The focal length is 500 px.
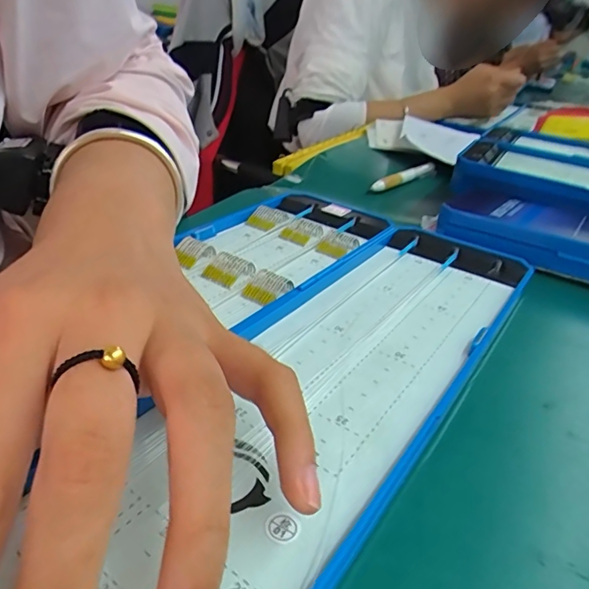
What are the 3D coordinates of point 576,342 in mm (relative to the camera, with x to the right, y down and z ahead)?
(178, 30, 315)

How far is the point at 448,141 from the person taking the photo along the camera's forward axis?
2.064ft

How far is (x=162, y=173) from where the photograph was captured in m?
0.270

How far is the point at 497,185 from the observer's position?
39.3 centimetres

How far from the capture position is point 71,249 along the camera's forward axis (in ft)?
0.560

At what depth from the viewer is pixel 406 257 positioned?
30.7 centimetres

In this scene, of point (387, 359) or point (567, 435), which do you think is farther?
point (567, 435)

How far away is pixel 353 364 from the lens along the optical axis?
0.679ft

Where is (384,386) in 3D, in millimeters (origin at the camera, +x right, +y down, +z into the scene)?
(36, 36, 198)

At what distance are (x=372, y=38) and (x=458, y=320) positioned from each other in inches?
29.18

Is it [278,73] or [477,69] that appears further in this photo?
[278,73]

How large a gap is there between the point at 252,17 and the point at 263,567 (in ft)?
3.630

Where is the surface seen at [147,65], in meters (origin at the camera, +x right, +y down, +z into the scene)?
(-0.103, -0.161, 0.351)

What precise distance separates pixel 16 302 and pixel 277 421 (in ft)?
0.252

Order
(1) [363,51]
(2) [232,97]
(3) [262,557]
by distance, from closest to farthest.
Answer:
(3) [262,557] < (1) [363,51] < (2) [232,97]

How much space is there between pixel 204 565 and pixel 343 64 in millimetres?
871

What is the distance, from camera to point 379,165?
572 millimetres

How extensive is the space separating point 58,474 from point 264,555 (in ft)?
0.200

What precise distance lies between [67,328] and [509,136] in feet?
1.601

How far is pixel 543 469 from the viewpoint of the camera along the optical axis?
409mm

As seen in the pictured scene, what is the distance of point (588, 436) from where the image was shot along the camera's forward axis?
1.198 feet

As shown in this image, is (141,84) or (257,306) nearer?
(257,306)

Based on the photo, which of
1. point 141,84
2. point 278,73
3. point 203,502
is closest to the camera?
point 203,502
